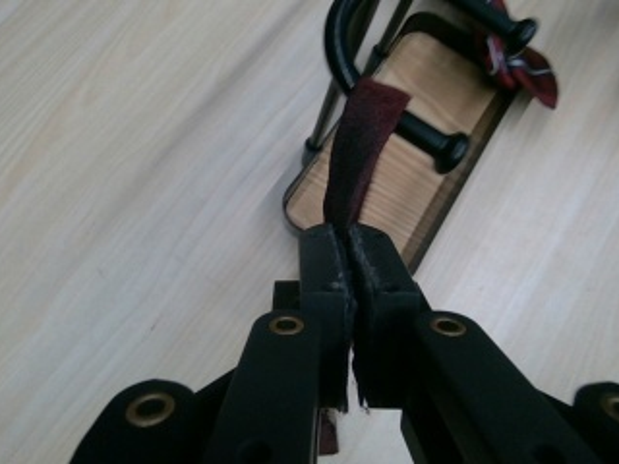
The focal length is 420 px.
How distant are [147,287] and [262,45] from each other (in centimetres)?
20.4

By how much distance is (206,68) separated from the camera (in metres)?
0.320

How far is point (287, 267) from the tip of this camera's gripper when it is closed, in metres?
0.182

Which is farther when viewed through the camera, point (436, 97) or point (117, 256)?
point (436, 97)

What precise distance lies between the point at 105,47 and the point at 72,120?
64 mm

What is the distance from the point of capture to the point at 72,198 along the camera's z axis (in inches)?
11.40

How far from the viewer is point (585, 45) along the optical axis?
35.9cm

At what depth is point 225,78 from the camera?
12.59 inches

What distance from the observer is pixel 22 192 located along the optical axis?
287mm

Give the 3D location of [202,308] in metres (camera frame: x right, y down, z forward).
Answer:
(-0.072, 0.051, 0.282)

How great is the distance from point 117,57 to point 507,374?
34.5 centimetres

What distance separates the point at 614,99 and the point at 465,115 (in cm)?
13.8

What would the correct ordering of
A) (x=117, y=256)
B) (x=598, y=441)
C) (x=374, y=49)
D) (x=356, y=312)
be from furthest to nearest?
(x=374, y=49) > (x=117, y=256) > (x=356, y=312) > (x=598, y=441)

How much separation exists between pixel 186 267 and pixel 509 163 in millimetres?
256

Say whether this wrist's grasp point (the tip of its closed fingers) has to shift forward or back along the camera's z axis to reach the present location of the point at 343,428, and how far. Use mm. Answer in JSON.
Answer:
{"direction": "forward", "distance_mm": 161}

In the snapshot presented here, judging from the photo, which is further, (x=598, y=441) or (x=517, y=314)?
(x=517, y=314)

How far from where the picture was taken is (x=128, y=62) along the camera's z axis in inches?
12.42

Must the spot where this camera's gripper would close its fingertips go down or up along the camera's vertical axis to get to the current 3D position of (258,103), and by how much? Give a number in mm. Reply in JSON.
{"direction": "up", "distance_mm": 105}

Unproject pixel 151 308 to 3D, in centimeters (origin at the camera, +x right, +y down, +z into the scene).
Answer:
(-10.6, 5.1, 27.9)

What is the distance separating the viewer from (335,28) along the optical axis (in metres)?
0.120

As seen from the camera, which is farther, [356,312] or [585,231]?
[585,231]

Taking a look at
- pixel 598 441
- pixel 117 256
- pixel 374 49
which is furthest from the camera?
pixel 374 49

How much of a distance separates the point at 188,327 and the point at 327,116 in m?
0.163

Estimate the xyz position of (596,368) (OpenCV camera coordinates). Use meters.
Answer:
(0.205, 0.097, 0.300)

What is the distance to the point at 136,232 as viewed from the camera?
28.8 cm

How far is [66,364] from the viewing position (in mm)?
267

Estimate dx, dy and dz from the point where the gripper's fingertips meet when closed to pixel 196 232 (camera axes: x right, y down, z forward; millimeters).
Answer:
(-87, -7, 178)
